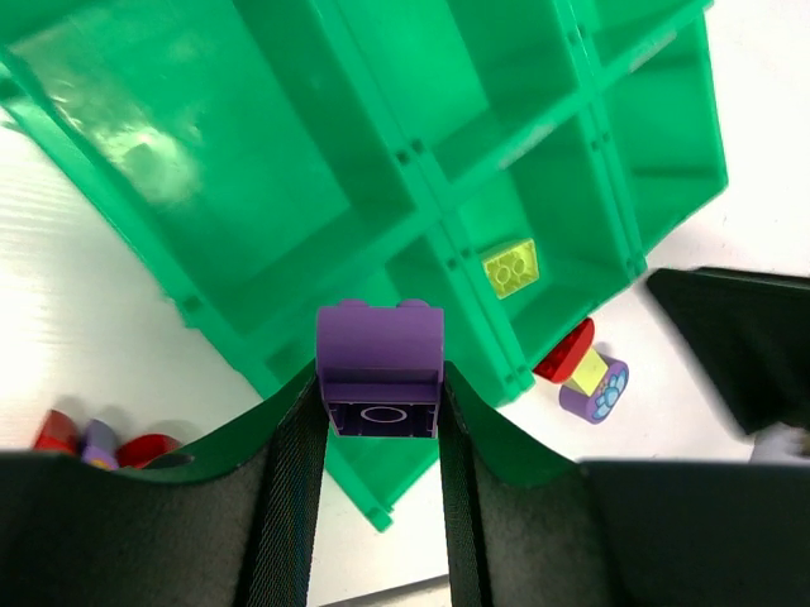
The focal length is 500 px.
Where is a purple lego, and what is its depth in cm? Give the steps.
Location: (377, 354)
Edges: (317, 368), (443, 368)
Span in the image = 443 - 317 = 126 px
Physical span ≈ 3.1 cm
Distance from the camera = focal length · physical span / span in the image = 500 · 3.1 / 126 = 12.3 cm
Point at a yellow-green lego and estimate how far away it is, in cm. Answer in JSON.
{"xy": [513, 268], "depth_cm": 35.6}
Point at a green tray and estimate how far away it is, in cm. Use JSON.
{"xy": [294, 157], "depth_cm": 27.4}
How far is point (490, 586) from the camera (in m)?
0.067
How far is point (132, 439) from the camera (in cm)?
27.1
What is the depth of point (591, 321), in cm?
40.8
